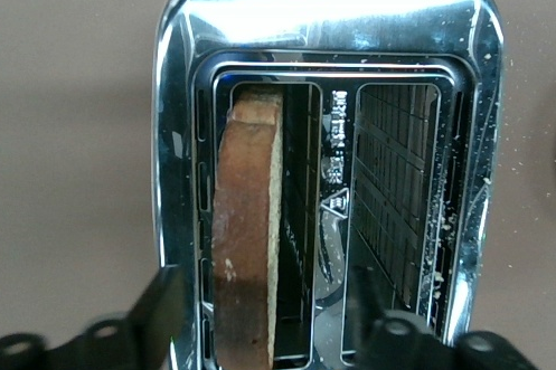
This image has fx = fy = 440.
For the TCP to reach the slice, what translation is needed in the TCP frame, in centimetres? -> About 0.4 cm left, 4.2 cm up and 2.0 cm back.
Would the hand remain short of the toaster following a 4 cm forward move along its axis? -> no
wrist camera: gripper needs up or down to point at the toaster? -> Up, in the camera frame.
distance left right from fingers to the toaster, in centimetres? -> Probably 4.5 cm right.
